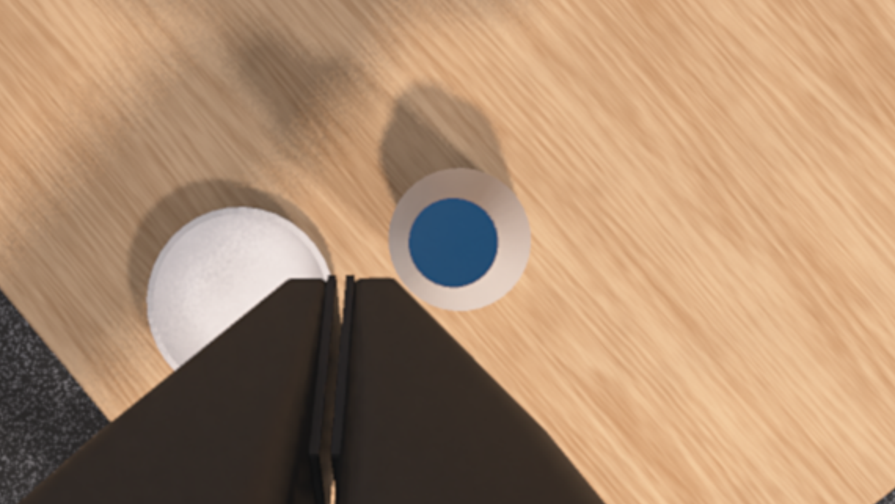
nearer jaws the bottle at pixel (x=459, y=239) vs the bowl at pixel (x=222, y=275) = bottle
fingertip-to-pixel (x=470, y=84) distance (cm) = 31.5
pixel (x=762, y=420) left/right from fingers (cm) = 16.7 to the right
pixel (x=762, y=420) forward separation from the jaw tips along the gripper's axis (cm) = 17.1
